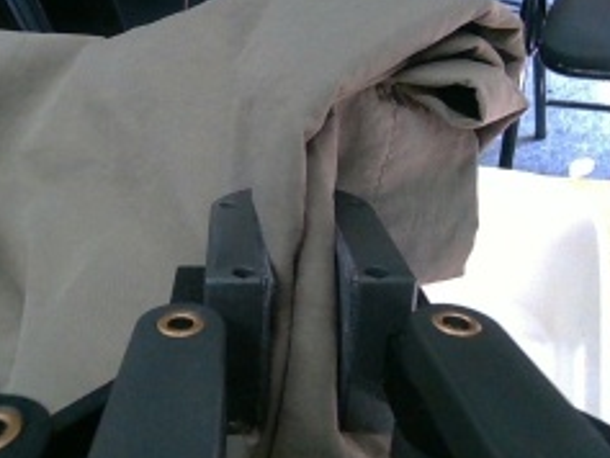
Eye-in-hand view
the spot at pixel x=52, y=109 distance to camera (centimeters): 16
more distant of the spot at pixel x=485, y=348 / the spot at pixel x=585, y=93: spot at pixel x=585, y=93
the spot at pixel x=256, y=376 vs the spot at pixel x=137, y=176 nearer: spot at pixel x=256, y=376
est. distance the spot at pixel x=52, y=109 to the spot at pixel x=137, y=176 (centimeters): 4
